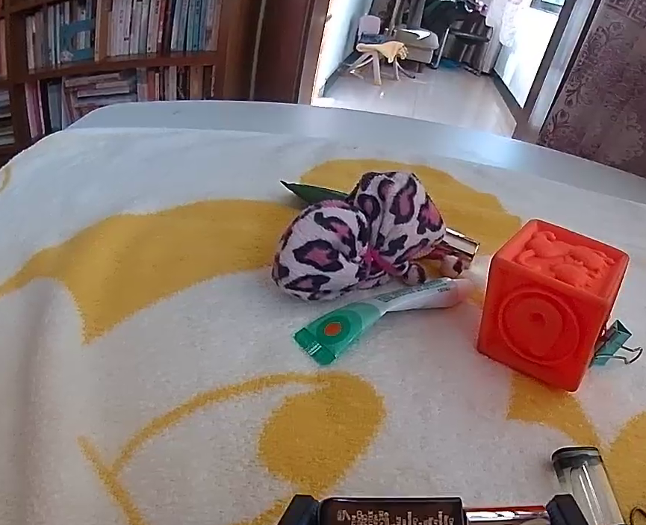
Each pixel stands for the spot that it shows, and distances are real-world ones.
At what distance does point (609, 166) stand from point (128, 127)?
0.58 metres

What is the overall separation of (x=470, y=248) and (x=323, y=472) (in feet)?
0.52

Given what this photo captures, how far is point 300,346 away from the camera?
19.8 centimetres

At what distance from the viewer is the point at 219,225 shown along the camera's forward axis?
27.5 centimetres

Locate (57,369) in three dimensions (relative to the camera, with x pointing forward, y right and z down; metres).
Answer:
(0.176, -0.119, 0.037)

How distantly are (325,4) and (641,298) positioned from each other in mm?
1456

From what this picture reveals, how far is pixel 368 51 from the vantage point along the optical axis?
3.14 m

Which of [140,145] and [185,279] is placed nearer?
[185,279]

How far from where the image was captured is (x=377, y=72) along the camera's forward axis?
319.7cm

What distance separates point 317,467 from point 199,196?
212mm

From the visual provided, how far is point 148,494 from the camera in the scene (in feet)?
0.44

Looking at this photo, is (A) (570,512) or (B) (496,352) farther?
(B) (496,352)

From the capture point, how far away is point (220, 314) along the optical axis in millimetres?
210

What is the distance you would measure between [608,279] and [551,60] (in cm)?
133.8

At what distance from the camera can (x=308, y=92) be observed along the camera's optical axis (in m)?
1.55

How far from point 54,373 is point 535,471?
0.21 metres

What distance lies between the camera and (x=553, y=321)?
0.560 feet

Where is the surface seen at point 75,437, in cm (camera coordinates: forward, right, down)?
(15.0, -9.9, 5.7)

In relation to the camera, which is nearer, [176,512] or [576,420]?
[176,512]

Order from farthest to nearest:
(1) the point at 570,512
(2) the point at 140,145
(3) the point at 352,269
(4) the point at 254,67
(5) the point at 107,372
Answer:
1. (4) the point at 254,67
2. (2) the point at 140,145
3. (3) the point at 352,269
4. (5) the point at 107,372
5. (1) the point at 570,512

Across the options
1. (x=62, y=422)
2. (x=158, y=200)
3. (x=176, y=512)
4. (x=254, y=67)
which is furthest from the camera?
(x=254, y=67)

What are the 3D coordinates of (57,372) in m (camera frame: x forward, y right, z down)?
(0.174, -0.118, 0.038)

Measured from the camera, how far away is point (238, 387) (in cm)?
17.6
